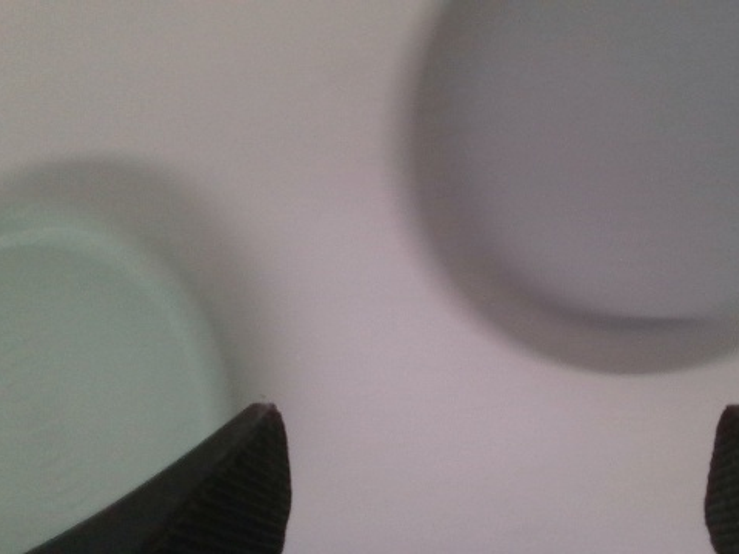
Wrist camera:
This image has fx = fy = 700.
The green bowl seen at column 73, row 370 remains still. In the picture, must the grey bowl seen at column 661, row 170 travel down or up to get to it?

down

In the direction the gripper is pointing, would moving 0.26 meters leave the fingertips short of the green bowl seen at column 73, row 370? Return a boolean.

false

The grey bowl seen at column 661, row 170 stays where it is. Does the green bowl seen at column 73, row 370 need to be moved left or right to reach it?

right

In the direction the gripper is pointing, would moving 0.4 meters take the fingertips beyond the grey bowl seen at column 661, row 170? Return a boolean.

true

